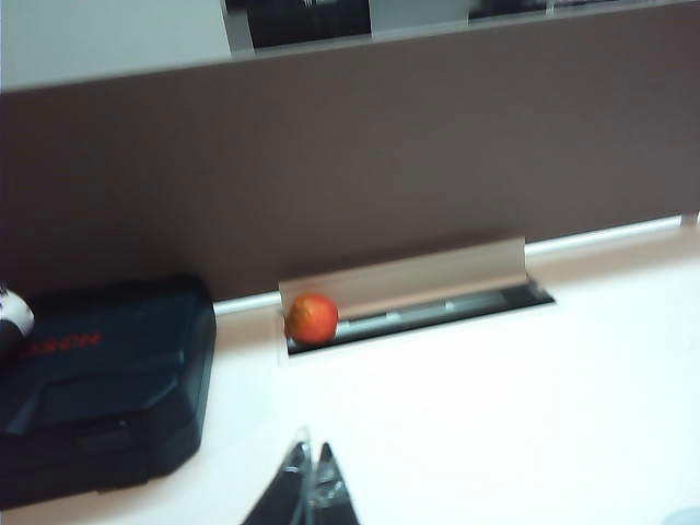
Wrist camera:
[INFO] the orange-red ball at pixel <312, 317> observed depth: 0.644 metres
[INFO] depth reading for the dark blue box at pixel <100, 383>: 0.487 metres
[INFO] Euclidean distance the orange-red ball at pixel <312, 317> to the spot at pixel <458, 109>: 0.334 metres
[INFO] the spot at pixel <498, 469> depth from viewpoint: 0.457 metres
